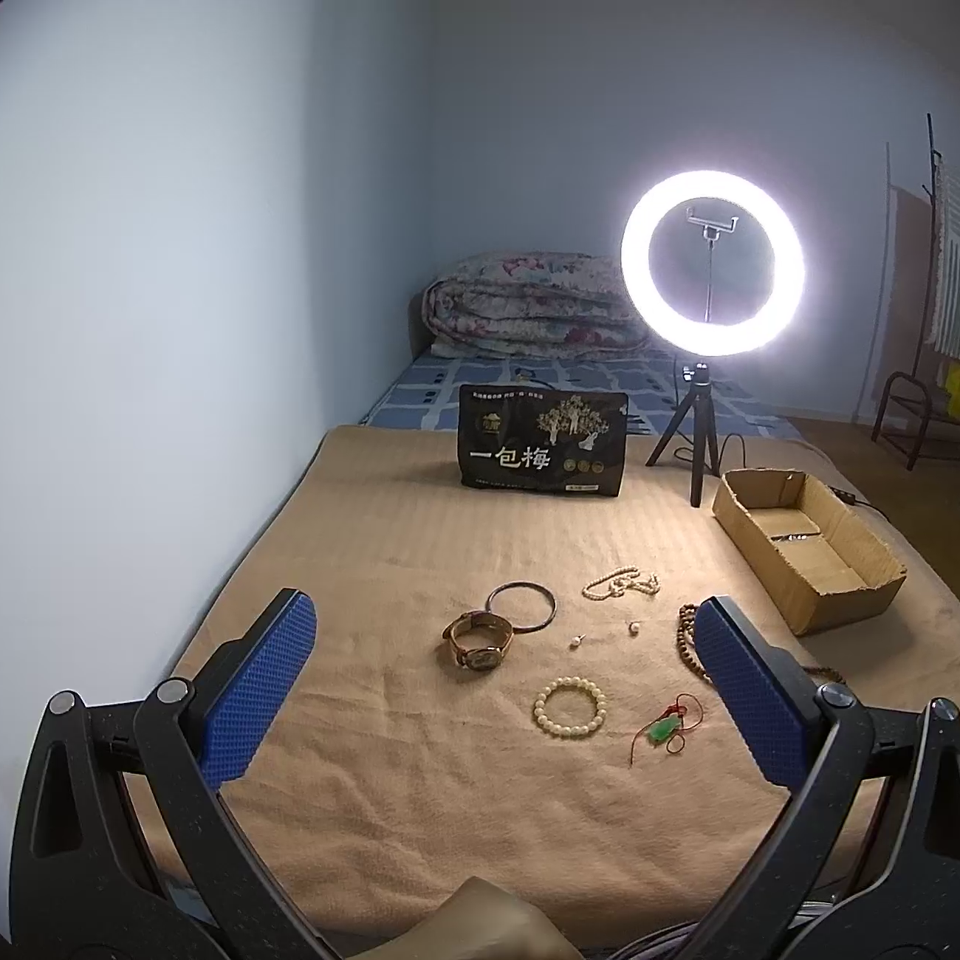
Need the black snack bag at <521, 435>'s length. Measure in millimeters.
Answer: roughly 233mm
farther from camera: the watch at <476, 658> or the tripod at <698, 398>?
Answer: the tripod
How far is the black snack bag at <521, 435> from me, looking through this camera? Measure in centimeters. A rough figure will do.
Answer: roughly 63cm
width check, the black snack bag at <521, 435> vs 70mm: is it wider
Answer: yes
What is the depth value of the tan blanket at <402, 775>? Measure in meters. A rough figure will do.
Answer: roughly 0.28m
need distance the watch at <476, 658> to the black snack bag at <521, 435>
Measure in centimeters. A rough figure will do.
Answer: roughly 34cm
